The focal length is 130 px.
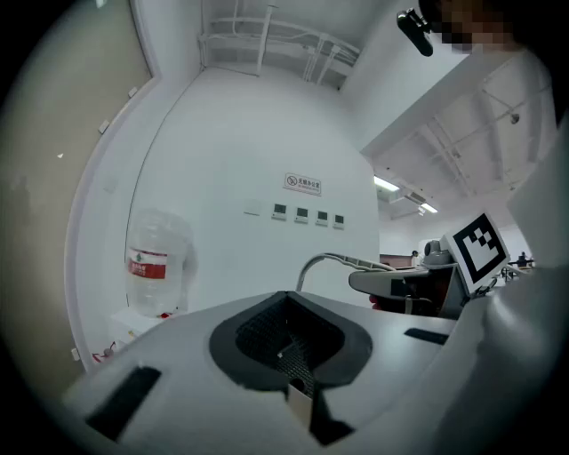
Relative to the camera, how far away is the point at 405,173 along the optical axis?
8.013 ft

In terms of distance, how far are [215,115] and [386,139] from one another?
4.552 feet

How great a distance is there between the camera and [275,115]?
88.0cm

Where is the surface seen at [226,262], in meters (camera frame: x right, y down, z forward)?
(-0.295, 0.175, 0.628)

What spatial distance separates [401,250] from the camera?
9.337 feet

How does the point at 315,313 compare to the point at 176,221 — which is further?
the point at 176,221

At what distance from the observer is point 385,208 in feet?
9.686

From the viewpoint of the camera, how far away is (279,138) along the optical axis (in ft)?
2.756

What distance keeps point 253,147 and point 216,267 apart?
2.467 ft

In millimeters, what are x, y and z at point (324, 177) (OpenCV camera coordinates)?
(265, -345, 859)

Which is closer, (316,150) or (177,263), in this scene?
(177,263)

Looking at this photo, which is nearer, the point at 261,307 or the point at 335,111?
the point at 261,307

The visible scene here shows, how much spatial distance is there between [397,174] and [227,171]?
369.8 centimetres

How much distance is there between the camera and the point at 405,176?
8.284ft

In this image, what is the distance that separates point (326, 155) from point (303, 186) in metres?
0.361

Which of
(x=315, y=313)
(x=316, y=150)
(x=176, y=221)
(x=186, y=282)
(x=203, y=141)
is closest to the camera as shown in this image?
(x=315, y=313)

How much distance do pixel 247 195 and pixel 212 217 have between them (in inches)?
8.78

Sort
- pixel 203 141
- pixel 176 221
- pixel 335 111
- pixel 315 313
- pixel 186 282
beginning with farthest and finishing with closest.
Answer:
1. pixel 335 111
2. pixel 203 141
3. pixel 186 282
4. pixel 176 221
5. pixel 315 313

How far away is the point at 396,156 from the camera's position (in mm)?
2073

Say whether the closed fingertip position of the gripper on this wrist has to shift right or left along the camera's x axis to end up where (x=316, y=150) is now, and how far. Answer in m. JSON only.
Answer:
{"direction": "right", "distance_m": 0.219}

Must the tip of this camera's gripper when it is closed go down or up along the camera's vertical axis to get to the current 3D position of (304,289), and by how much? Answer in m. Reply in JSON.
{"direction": "down", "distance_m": 0.285}

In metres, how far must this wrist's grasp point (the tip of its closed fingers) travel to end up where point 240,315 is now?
0.054

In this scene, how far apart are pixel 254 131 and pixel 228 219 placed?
64.5cm

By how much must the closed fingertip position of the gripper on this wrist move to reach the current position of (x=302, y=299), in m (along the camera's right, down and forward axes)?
(0.005, -0.002, -0.020)

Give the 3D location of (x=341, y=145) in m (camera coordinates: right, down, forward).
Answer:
(0.478, -0.697, 0.973)

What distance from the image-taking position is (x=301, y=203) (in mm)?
782

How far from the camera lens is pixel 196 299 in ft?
1.810
